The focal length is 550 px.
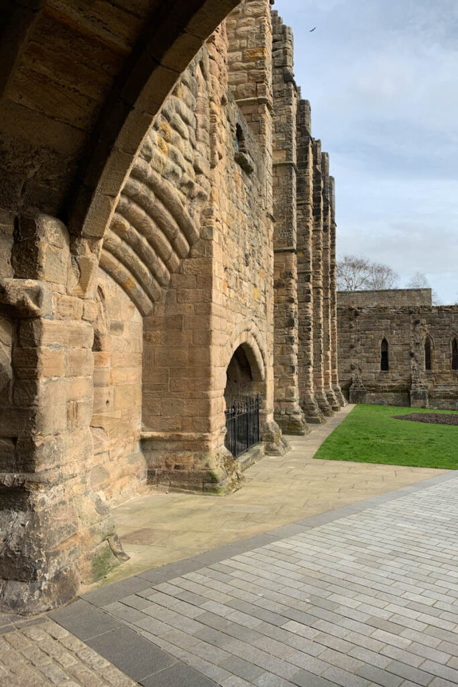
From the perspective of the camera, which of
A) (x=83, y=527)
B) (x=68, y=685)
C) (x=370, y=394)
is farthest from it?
(x=370, y=394)

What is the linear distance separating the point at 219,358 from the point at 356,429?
9.17m

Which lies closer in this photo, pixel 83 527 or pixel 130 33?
pixel 130 33

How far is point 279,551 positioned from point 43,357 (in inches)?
102

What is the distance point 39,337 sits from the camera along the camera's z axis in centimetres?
381

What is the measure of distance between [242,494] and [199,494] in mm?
573

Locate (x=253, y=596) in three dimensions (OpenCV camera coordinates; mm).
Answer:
(171, 1744, 3773)

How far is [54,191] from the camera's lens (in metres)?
3.99

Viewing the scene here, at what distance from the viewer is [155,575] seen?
4121 millimetres

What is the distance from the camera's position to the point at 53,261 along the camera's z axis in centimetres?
394

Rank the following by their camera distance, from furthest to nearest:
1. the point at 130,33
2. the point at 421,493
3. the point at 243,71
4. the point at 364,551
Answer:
the point at 243,71
the point at 421,493
the point at 364,551
the point at 130,33

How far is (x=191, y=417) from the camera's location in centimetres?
710

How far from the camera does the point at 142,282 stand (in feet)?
22.5

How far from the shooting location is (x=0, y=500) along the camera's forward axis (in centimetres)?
379

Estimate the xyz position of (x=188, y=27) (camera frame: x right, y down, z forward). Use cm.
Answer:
(-24, -182, 315)

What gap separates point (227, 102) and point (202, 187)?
208 centimetres

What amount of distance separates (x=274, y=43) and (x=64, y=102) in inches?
559

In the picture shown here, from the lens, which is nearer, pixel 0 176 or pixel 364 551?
pixel 0 176

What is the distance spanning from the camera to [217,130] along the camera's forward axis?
7258 mm

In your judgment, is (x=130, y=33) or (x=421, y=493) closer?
(x=130, y=33)

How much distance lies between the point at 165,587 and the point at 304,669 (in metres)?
1.36

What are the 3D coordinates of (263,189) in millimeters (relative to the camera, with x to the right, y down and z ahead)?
(706, -3118, 11094)

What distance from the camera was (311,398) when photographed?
59.2 ft
